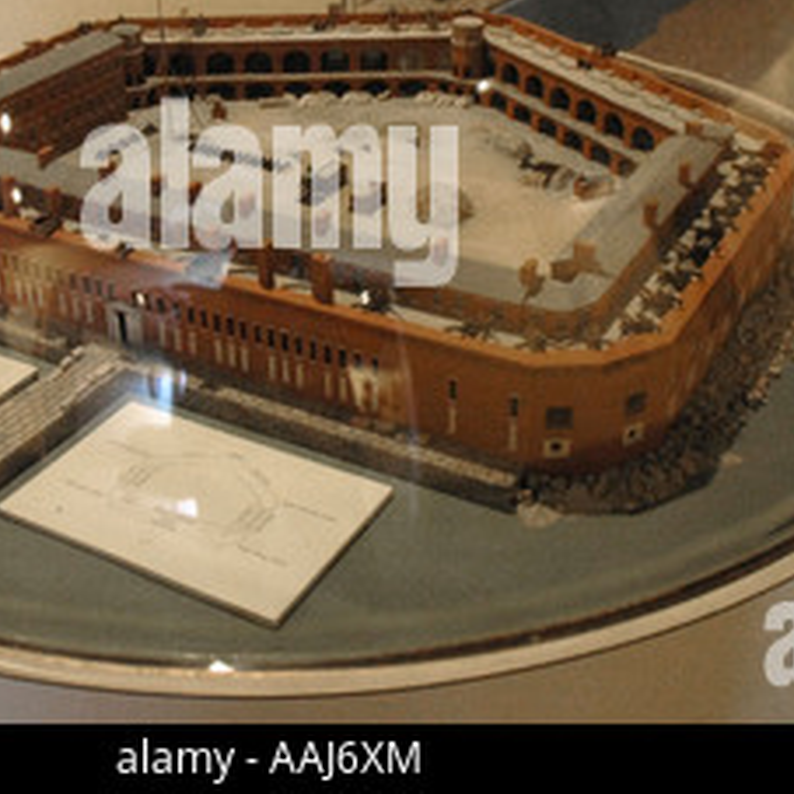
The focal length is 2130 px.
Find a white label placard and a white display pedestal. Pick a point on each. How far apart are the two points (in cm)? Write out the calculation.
White label placard: at (201, 508), depth ≈ 163.6 cm
White display pedestal: at (592, 673), depth ≈ 151.7 cm
Gap in the image plane ≈ 30.0 cm
Depth gap = 163.6 - 151.7 = 11.9 cm
Straight-line distance = √(gap in the image plane² + depth gap²) = √(30.0² + 11.9²) = 32.3 cm
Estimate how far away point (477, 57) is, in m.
2.141
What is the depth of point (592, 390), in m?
1.594
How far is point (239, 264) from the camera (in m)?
1.719
